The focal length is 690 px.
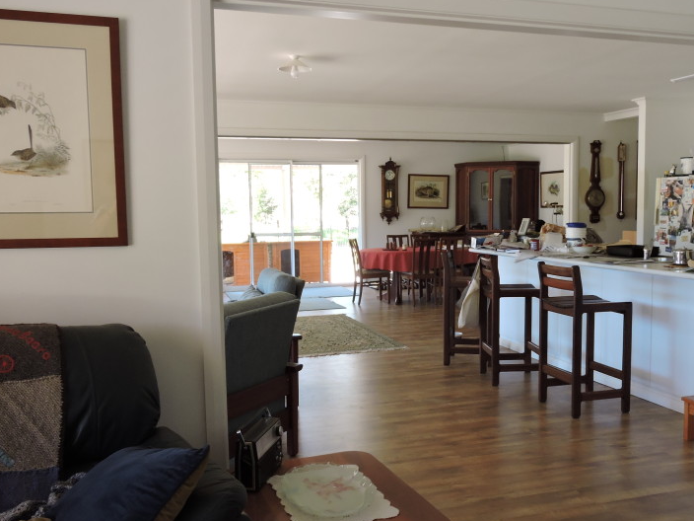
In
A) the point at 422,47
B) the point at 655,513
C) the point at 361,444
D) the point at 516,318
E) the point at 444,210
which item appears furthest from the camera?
the point at 444,210

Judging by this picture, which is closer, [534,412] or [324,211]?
[534,412]

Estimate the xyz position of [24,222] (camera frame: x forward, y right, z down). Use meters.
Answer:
(2.37, -1.06, -0.12)

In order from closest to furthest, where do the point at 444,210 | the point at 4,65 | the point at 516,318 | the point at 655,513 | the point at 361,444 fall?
the point at 4,65 < the point at 655,513 < the point at 361,444 < the point at 516,318 < the point at 444,210

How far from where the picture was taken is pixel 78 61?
236cm

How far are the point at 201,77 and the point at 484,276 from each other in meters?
3.25

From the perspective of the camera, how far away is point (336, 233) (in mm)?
10952

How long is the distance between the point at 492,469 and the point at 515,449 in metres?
0.33

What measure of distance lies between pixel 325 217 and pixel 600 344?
6459mm

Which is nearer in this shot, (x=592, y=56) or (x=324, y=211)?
(x=592, y=56)

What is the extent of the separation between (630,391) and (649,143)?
3499 mm

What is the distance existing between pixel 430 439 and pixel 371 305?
17.4 feet

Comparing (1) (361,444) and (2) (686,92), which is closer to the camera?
(1) (361,444)

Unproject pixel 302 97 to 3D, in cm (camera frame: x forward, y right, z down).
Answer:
(682, -43, -158)

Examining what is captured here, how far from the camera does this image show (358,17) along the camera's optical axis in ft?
8.87

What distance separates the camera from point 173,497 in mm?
1628

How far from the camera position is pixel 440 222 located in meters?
11.2

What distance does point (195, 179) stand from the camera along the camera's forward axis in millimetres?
2461

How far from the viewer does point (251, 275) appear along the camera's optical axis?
1067 cm

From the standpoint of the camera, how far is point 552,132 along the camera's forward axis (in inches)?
310

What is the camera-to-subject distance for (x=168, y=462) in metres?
1.66

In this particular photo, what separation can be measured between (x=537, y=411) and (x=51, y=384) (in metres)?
3.11

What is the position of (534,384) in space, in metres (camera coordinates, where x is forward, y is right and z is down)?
(4.95, 1.37, 0.90)
